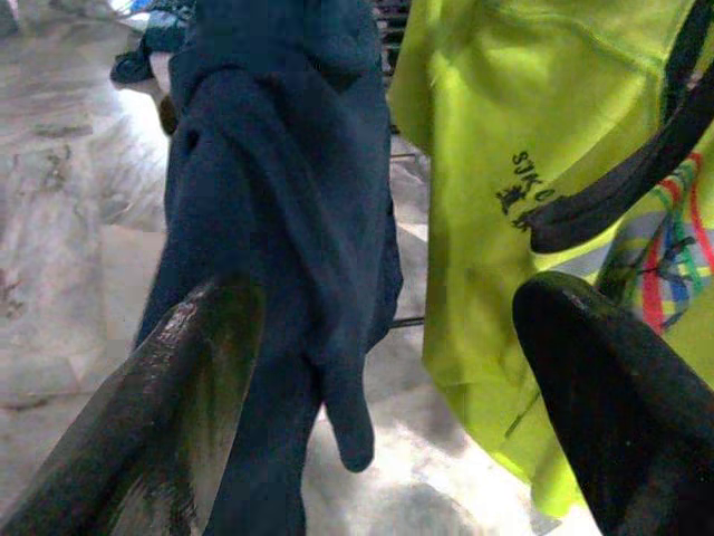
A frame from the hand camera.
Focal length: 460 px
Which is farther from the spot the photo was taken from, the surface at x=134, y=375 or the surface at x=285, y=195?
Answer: surface at x=285, y=195
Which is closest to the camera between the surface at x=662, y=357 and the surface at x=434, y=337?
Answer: surface at x=662, y=357
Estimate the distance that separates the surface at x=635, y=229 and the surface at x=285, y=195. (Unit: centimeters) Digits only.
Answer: 25.4
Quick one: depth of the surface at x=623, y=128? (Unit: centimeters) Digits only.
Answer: 28.6
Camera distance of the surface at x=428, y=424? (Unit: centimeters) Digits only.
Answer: 85.6
